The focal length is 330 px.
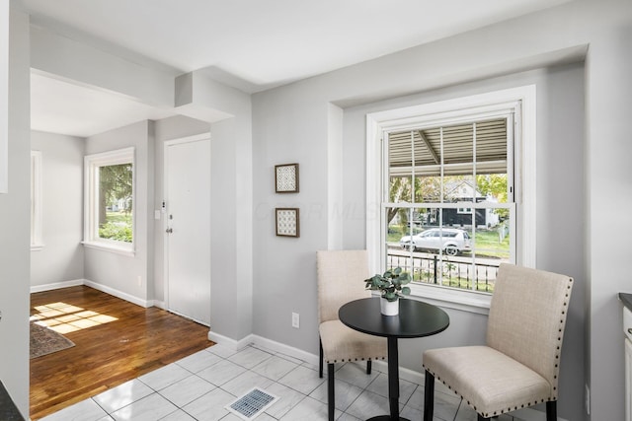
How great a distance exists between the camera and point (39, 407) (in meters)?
2.20

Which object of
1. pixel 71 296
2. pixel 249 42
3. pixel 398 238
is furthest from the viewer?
pixel 71 296

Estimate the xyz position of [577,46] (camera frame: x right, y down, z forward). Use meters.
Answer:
(1.43, -0.90, 1.80)

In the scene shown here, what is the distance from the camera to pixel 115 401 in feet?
7.43

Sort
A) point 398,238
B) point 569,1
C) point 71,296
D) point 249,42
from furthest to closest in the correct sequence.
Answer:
point 71,296 > point 398,238 > point 249,42 > point 569,1

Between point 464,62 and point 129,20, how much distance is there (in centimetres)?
210

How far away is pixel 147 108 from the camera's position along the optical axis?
3.78 meters

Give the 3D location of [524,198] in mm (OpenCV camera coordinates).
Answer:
(1351, -77, 2117)

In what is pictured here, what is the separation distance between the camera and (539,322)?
1771mm

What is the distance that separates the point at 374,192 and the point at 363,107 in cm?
73

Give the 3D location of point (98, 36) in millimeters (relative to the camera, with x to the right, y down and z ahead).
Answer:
(-1439, -1149, 2164)

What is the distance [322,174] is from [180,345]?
2.18 meters

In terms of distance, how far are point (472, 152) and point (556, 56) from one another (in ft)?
2.38

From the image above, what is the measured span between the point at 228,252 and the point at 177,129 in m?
1.88

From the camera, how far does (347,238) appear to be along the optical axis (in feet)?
9.50

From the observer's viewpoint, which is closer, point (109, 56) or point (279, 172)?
point (109, 56)

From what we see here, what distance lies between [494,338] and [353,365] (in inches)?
47.8

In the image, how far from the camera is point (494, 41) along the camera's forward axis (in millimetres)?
2025

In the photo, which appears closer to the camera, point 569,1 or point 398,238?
point 569,1

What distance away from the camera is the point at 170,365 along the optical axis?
279cm

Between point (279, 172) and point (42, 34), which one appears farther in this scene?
point (279, 172)

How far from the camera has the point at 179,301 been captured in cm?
405

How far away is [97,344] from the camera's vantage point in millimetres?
3189
